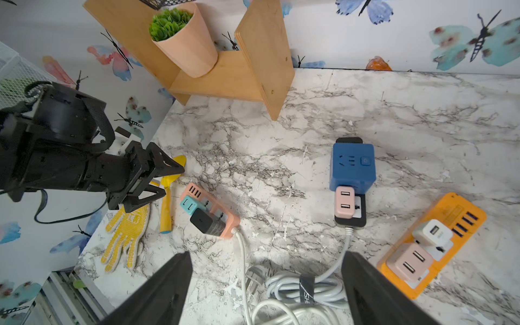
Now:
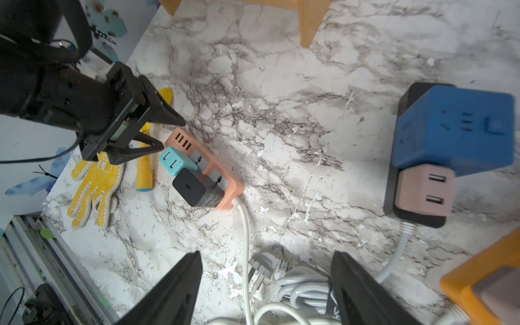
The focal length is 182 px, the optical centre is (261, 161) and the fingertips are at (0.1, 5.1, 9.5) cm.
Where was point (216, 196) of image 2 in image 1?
[220, 226]
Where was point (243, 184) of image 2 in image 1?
[239, 217]
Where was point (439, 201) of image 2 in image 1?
[348, 206]
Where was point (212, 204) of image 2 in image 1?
[217, 232]
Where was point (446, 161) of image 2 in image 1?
[347, 183]
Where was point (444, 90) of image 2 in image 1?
[339, 145]
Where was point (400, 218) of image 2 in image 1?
[341, 225]
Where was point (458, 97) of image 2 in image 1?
[346, 147]
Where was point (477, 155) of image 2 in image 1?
[358, 178]
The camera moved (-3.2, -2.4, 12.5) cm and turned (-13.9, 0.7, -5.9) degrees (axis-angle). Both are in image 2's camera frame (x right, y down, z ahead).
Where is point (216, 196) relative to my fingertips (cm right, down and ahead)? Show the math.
In image 1: (220, 226)
Lens distortion: small, but non-square pixels can throw off triangulation
Depth ≈ 25.0 cm
Right of the camera ≈ -6.1 cm
Down from the camera ≈ 4.6 cm
From the fingertips = (right, down, depth) - fingertips = (-6.1, 4.6, 25.0) - (0.1, 5.1, 9.5) = (-6.2, -0.5, 15.5) cm
Is that point where the fingertips would close? no
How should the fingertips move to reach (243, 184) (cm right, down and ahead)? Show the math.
In image 1: (239, 217)
Lens distortion: small, but non-square pixels can throw off triangulation
Depth ≈ 29.3 cm
Right of the camera ≈ -2.9 cm
Down from the camera ≈ 3.5 cm
From the fingertips = (right, down, depth) - fingertips = (-2.9, 3.5, 29.3) - (0.1, 5.1, 9.5) = (-3.0, -1.6, 19.8) cm
Is that point where the fingertips would close? no
